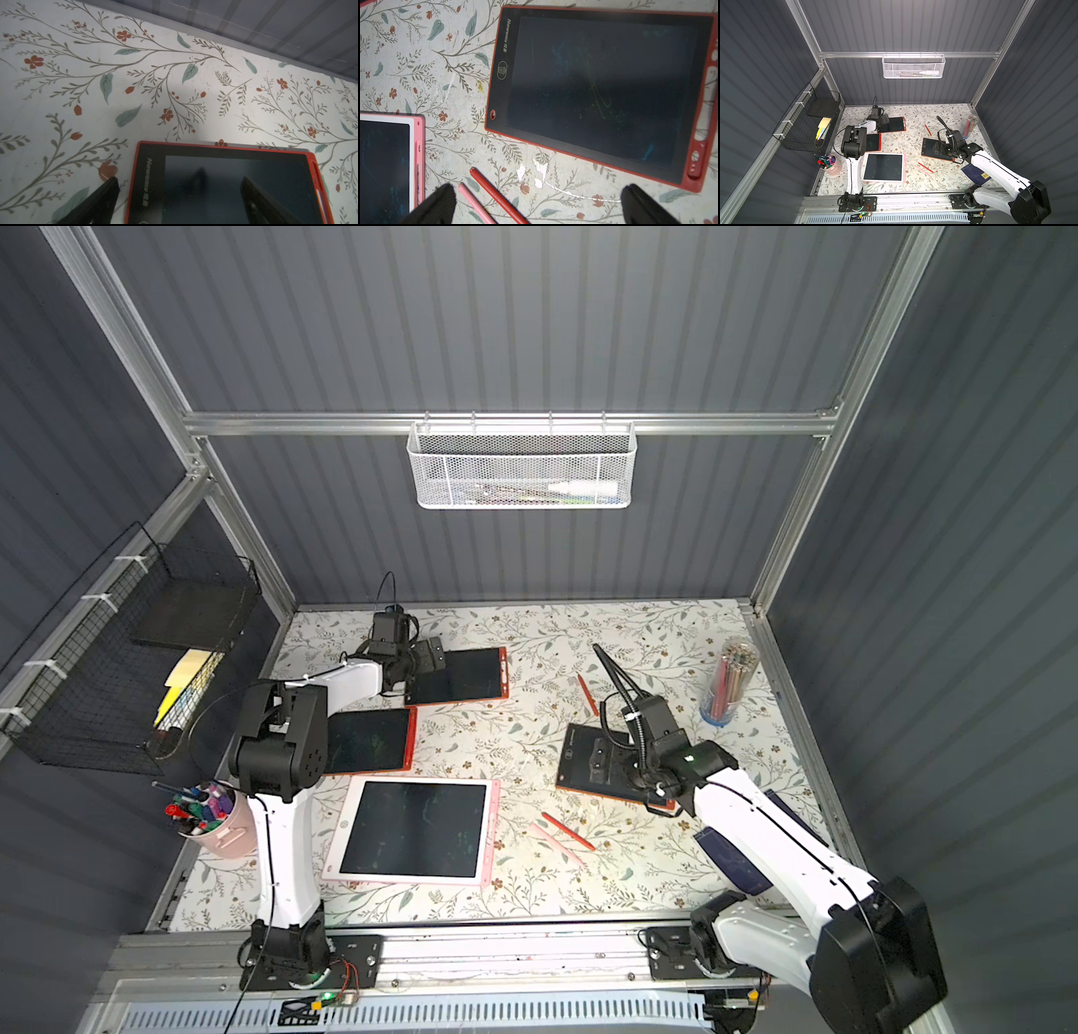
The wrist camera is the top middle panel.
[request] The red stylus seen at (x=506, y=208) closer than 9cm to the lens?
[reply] no
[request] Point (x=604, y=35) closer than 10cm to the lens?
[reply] no
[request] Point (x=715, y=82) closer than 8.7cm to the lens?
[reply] no
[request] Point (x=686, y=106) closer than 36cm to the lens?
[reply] yes
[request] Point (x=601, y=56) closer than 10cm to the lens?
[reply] no
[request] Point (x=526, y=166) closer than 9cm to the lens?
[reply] no
